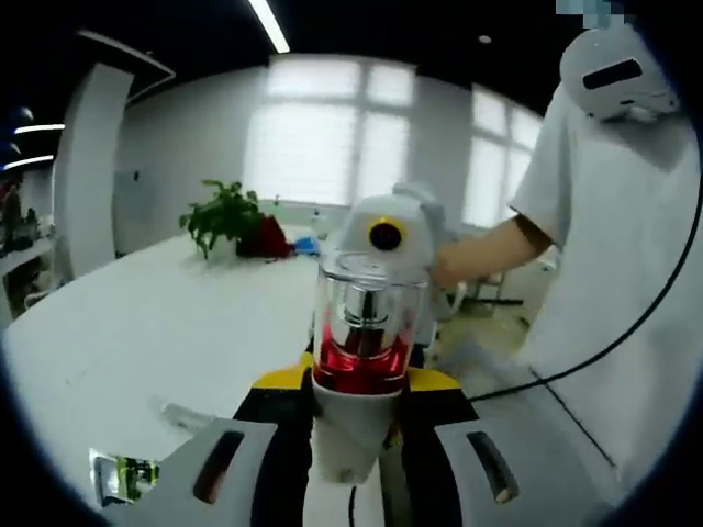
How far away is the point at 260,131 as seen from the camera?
6.880 feet

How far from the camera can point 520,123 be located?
213.3cm

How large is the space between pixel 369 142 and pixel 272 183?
111.3cm

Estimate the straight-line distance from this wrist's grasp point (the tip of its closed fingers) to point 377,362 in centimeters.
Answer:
4.7

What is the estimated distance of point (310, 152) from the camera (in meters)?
2.219

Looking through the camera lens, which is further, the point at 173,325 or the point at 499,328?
the point at 499,328

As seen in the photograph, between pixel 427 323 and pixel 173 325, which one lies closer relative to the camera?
pixel 427 323

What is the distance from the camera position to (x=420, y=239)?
0.557 ft

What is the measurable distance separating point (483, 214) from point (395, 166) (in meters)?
1.223

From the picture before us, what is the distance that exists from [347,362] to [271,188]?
8.286 ft

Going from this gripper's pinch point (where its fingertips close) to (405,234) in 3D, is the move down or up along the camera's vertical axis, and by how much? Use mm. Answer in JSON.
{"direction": "up", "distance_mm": 71}

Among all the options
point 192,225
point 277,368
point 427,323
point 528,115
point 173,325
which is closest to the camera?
point 427,323

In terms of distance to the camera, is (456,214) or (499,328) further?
(456,214)

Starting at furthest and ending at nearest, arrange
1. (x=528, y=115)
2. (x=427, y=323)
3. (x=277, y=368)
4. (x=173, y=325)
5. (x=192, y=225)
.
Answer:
1. (x=528, y=115)
2. (x=192, y=225)
3. (x=173, y=325)
4. (x=277, y=368)
5. (x=427, y=323)

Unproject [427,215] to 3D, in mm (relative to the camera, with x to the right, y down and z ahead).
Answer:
(58, -38, 182)

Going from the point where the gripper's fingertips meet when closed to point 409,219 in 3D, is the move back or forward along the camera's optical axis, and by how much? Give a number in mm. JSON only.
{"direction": "forward", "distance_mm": 39}

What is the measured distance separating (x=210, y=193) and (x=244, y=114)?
98.6 cm

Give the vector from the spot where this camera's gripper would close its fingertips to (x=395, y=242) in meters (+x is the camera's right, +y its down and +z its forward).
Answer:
(0.032, -0.065, 0.046)

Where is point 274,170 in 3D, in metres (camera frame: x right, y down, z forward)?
(-0.872, -0.972, 2.239)

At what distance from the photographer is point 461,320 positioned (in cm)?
227.1

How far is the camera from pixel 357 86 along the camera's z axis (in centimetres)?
202.4

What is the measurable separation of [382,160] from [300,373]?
2484mm

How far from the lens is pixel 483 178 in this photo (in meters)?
2.370

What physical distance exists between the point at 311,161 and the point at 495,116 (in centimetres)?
236.1

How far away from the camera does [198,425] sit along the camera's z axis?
0.203 m

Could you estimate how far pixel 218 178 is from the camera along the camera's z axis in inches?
86.22

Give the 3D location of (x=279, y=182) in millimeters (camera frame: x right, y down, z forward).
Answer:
(-812, -843, 2283)
